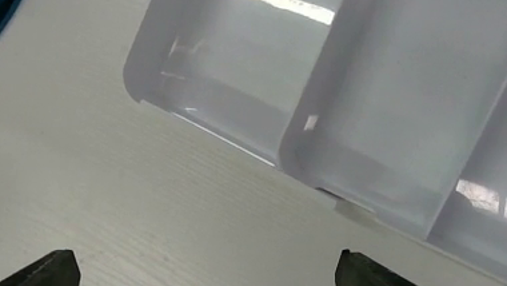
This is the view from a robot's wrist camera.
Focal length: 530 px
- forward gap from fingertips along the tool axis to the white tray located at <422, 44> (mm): 147
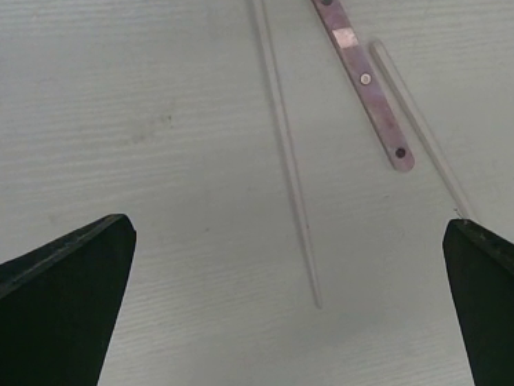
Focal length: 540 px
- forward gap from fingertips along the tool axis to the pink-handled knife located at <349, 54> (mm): 146
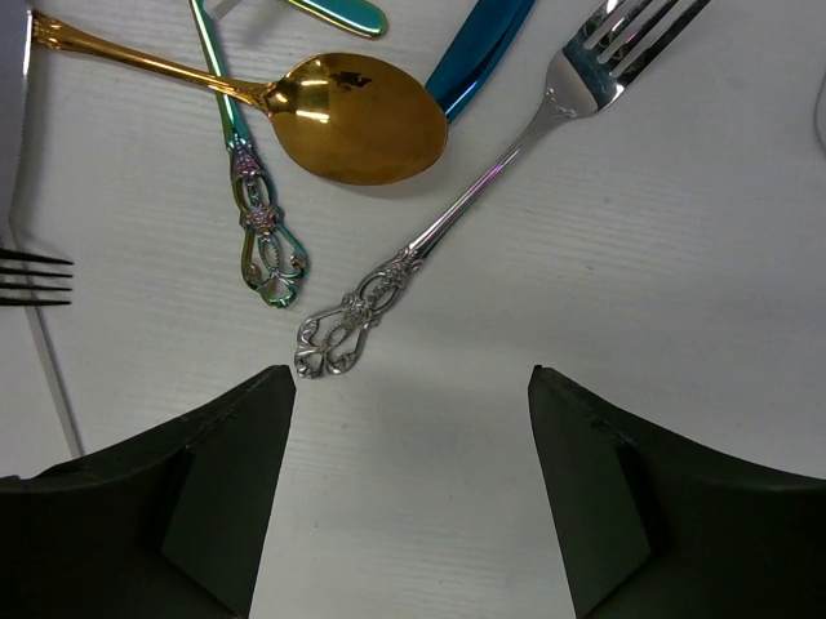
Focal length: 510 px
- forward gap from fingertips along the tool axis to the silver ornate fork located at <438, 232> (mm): 65
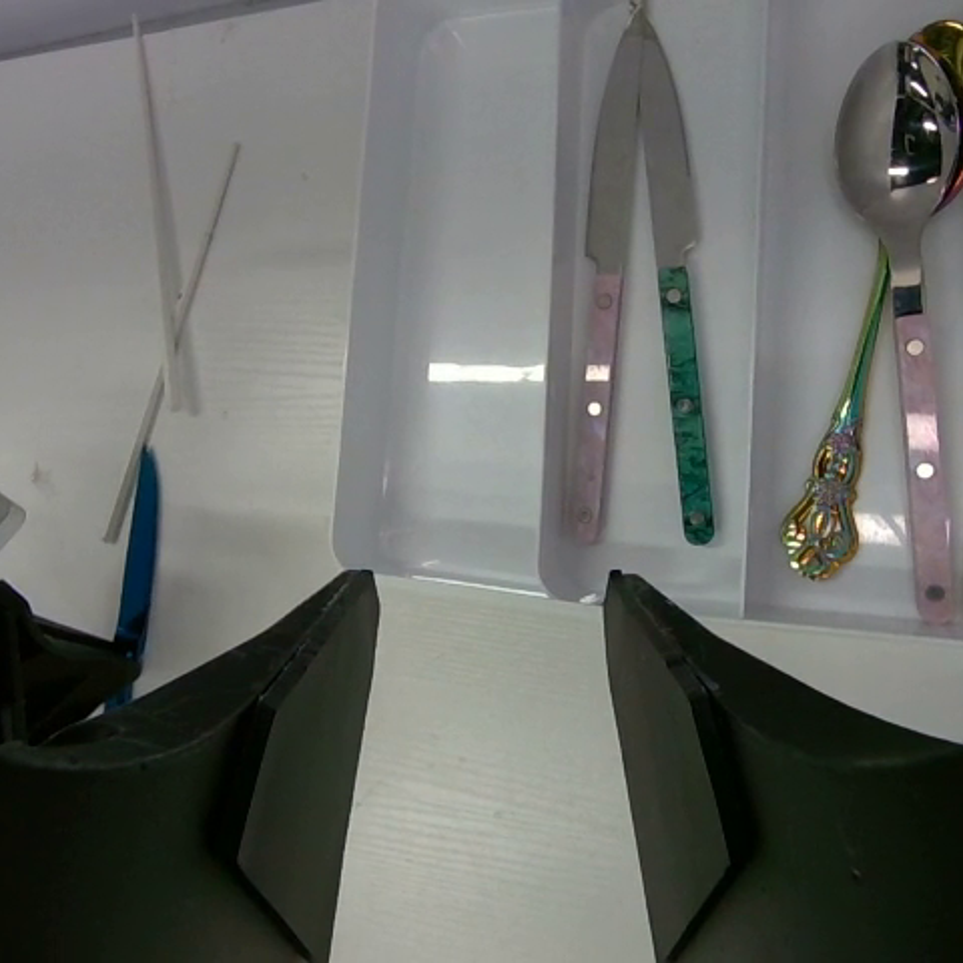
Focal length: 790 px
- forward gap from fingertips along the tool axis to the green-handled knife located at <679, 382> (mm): 164
